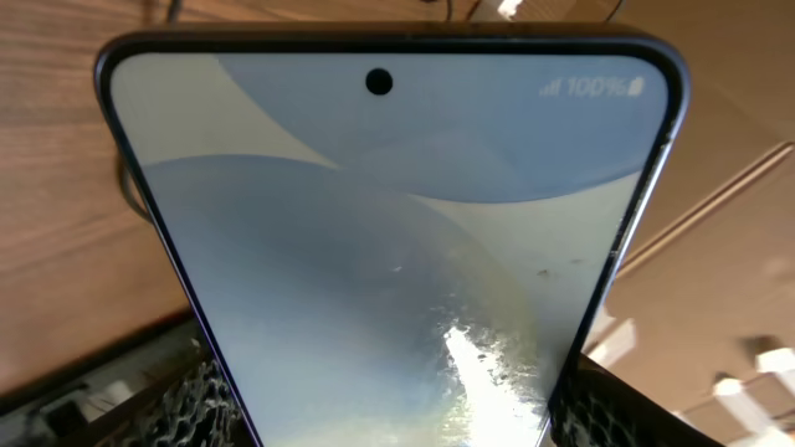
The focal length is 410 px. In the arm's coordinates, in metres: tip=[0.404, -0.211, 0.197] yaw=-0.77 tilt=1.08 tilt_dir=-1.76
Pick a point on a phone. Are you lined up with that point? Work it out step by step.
Phone: at (395, 173)
Going straight down, the gripper lands at: (394, 367)
Error right in the image: about 0.021 m
Error up in the image: about 0.046 m
Image right, in the arm's axes = (cos(yaw), sin(yaw)) = (cos(-0.77), sin(-0.77)) = (0.718, -0.696)
Image up, in the arm's axes = (-sin(yaw), cos(yaw)) = (0.696, 0.718)
Move = error right * image right + error up * image up = 0.021 * (0.718, -0.696) + 0.046 * (0.696, 0.718) = (0.047, 0.018) m
Target = tip + move = (0.404, -0.211) + (0.047, 0.018) = (0.451, -0.193) m
Length of the move = sqrt(0.047^2 + 0.018^2) = 0.050 m
Lined up (within 0.02 m)? 0.050 >= 0.02, so no
